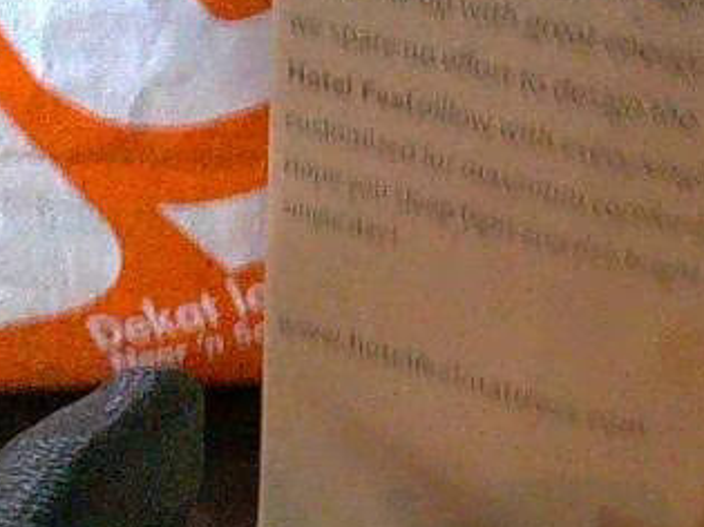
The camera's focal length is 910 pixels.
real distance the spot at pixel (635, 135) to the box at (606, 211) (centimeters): 2.3
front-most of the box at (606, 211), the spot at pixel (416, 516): box at (606, 211)
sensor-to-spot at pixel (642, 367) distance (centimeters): 25.6
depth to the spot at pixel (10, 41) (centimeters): 32.3
